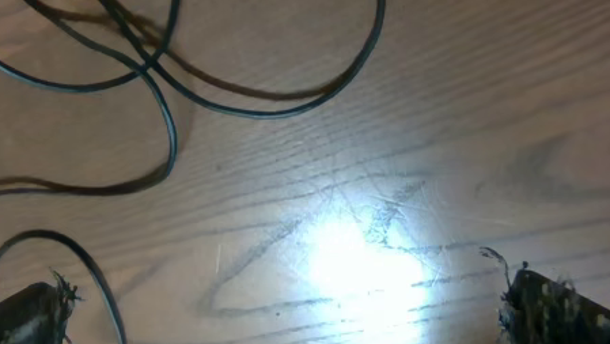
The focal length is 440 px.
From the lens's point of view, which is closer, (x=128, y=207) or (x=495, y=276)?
(x=495, y=276)

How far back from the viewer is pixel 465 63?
0.247 metres

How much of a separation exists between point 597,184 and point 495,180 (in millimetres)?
52

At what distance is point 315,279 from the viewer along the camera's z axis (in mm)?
303

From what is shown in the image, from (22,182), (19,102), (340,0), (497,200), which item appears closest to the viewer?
(340,0)

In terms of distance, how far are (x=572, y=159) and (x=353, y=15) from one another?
14.5 centimetres

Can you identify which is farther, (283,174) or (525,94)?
(283,174)

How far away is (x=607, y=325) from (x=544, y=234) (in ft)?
0.696

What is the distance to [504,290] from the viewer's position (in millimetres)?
283

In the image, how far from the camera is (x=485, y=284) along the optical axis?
0.284 meters

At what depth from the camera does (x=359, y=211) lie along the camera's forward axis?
0.929ft

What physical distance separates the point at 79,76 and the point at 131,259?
0.451 feet

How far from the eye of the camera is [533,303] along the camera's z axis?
0.089m

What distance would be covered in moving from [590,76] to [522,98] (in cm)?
3.3

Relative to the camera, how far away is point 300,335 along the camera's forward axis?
31.9 cm

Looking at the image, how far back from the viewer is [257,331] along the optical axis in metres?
0.324

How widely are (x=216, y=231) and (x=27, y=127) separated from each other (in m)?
0.159

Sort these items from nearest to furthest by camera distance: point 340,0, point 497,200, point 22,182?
point 340,0, point 497,200, point 22,182

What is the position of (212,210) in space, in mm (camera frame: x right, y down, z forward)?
(-64, 26, 300)

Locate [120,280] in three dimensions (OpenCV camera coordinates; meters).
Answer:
(-0.143, 0.084, 0.332)

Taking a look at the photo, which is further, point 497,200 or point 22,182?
point 22,182

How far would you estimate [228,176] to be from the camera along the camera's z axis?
29.1cm

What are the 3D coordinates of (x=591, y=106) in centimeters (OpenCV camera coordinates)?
(15.2, -3.5, 24.4)
